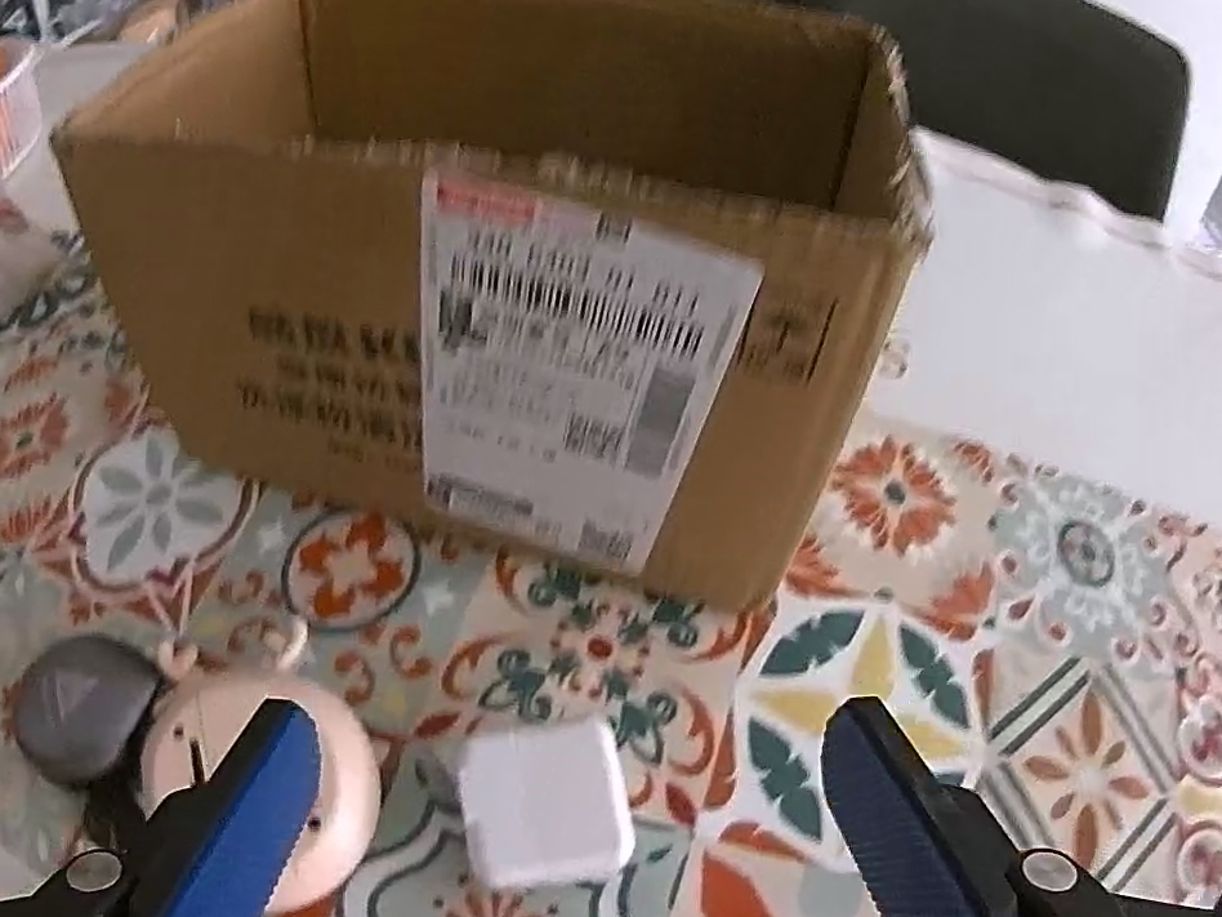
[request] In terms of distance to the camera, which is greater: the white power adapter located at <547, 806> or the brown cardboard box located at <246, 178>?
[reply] the white power adapter
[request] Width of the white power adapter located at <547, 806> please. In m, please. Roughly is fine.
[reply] 0.04 m
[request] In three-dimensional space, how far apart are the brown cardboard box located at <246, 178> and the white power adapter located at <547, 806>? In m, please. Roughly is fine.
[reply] 0.18 m
